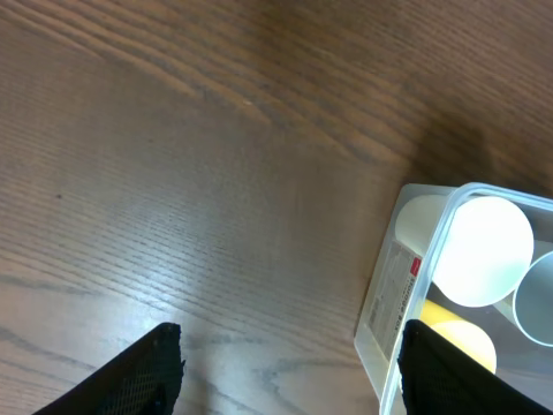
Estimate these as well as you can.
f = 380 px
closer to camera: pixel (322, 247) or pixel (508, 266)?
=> Pixel (508, 266), it seems.
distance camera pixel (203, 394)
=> About 34.4 centimeters from the camera.
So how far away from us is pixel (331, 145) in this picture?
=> Roughly 31.7 centimeters.
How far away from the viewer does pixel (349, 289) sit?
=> It's 34.3 centimeters away.
